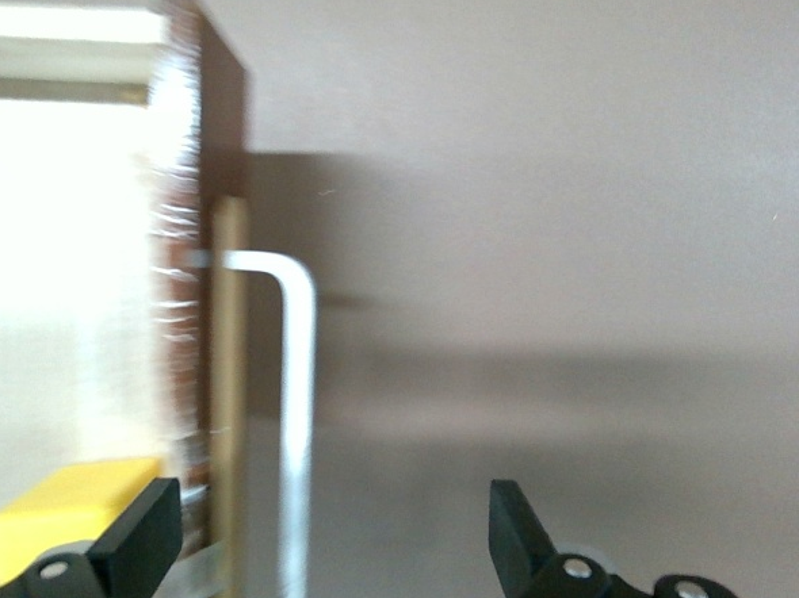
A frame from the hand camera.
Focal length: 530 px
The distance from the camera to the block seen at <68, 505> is 20.2 cm.
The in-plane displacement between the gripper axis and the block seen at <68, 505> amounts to 10.7 cm left and 2.3 cm down.
